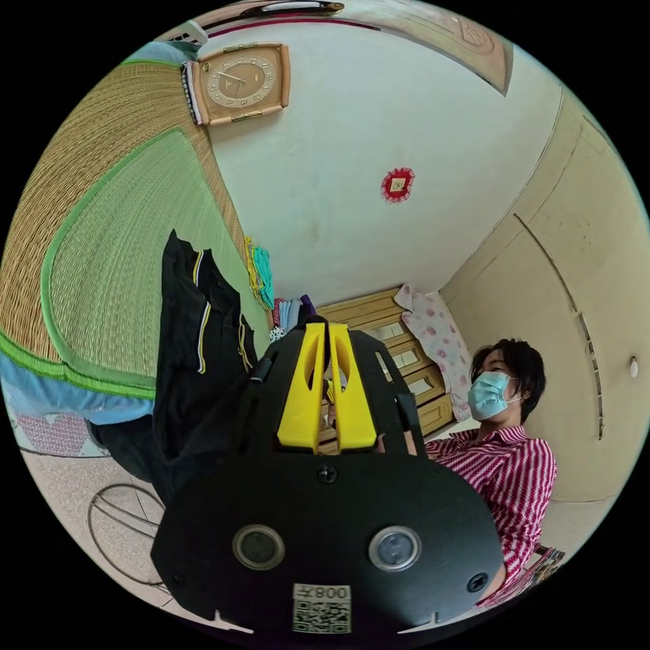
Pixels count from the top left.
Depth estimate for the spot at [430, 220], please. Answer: Roughly 1.34 metres
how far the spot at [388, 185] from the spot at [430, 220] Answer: Roughly 0.63 metres
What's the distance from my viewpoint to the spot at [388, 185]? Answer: Roughly 0.96 metres
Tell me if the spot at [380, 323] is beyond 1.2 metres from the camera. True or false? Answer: True
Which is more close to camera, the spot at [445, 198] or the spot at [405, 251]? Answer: The spot at [445, 198]
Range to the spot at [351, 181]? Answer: Roughly 0.88 metres
